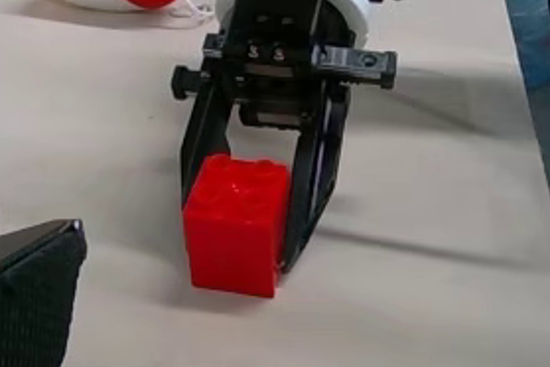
the red cube estimated length:
5 cm
breadth of the red cube:
3 cm
